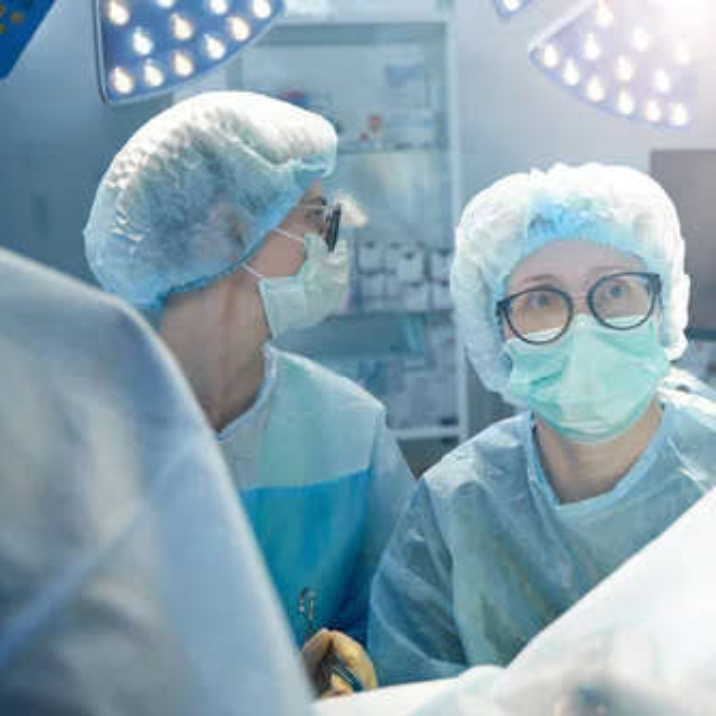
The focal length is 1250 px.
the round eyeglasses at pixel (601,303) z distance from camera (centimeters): 108
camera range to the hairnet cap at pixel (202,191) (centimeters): 116
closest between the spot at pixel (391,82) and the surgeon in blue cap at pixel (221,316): surgeon in blue cap at pixel (221,316)
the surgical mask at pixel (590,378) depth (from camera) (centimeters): 104
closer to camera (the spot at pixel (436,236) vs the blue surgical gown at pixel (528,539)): blue surgical gown at pixel (528,539)
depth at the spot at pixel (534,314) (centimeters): 108
